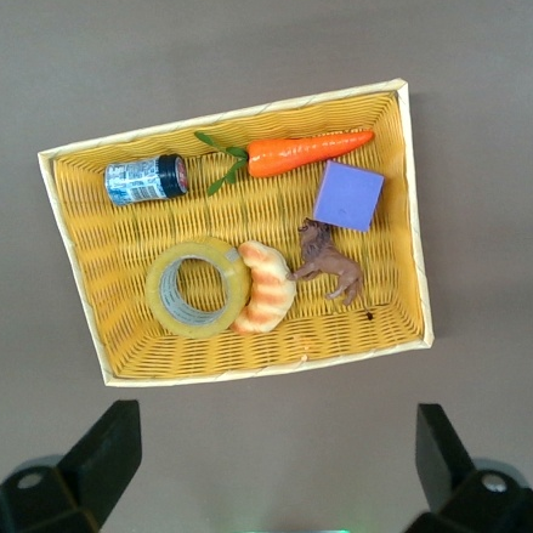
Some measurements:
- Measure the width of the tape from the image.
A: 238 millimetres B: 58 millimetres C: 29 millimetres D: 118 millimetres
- D
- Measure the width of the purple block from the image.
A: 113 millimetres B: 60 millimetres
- B
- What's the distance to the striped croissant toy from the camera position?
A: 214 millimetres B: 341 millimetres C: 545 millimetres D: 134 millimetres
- C
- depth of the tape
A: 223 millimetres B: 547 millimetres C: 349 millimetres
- B
